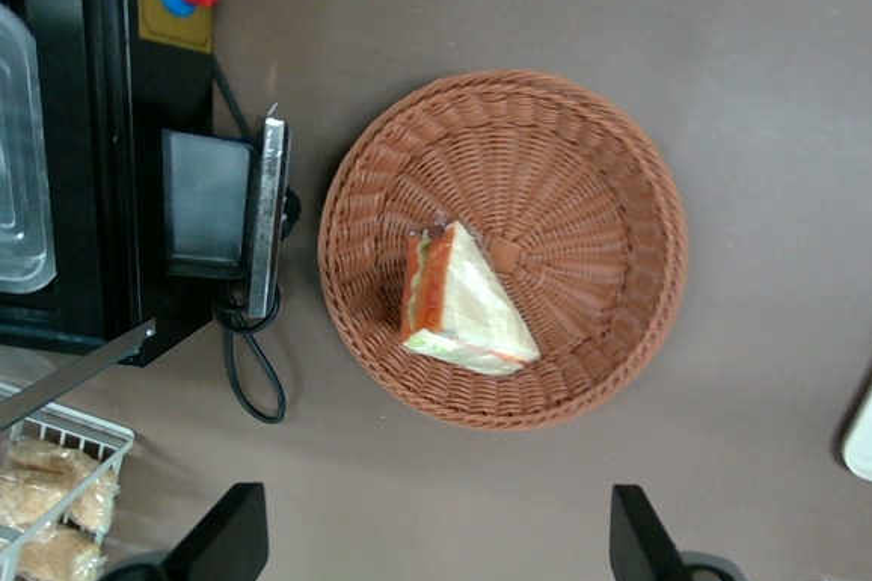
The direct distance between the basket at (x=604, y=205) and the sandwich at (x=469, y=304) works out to 146 mm.
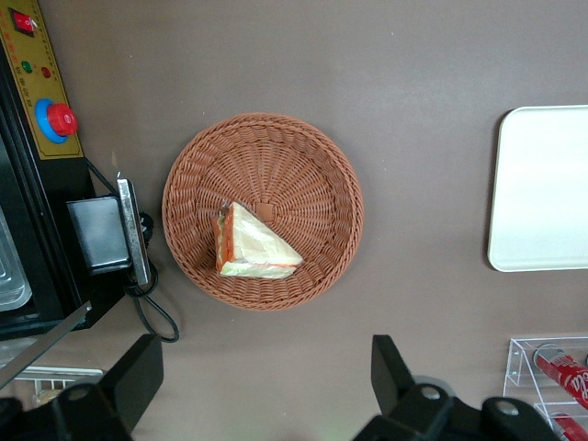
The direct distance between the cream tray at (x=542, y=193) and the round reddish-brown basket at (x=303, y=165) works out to 391 mm.
